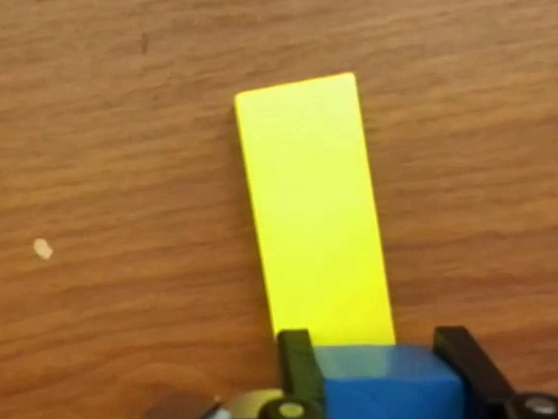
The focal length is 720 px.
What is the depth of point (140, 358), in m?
0.20
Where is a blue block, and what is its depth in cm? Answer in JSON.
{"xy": [393, 389], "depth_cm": 14.6}
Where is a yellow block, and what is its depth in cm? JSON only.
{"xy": [302, 133], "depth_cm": 18.0}
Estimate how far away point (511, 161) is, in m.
0.20
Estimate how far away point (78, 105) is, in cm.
19.3
